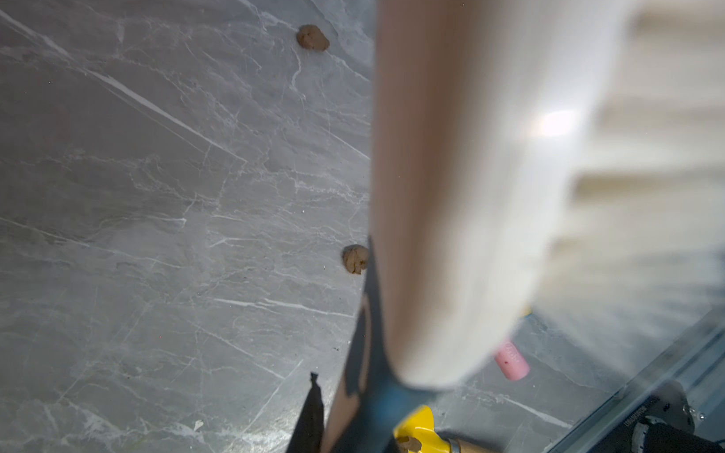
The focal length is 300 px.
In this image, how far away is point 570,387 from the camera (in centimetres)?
37.4

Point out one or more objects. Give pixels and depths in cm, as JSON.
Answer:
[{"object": "yellow scoop", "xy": [418, 432], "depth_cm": 28.6}]

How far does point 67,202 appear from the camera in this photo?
210 millimetres

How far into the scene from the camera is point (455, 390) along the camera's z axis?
0.314m

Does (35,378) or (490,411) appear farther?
(490,411)

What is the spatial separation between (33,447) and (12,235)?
0.457 feet

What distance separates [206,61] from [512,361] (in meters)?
0.390

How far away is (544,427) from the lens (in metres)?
0.352

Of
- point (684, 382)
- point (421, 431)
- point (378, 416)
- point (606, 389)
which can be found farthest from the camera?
point (684, 382)

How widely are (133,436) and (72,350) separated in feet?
0.244

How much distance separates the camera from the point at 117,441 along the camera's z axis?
20.5 cm

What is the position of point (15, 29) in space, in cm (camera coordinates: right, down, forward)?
(-26.1, -13.9, 21.1)

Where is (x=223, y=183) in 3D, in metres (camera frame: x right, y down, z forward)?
(-0.121, -0.034, 0.252)

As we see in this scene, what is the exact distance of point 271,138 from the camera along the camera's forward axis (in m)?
0.272

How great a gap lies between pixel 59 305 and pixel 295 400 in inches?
7.53

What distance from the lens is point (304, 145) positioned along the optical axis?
0.283m

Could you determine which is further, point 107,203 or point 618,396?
point 618,396

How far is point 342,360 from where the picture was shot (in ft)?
0.895
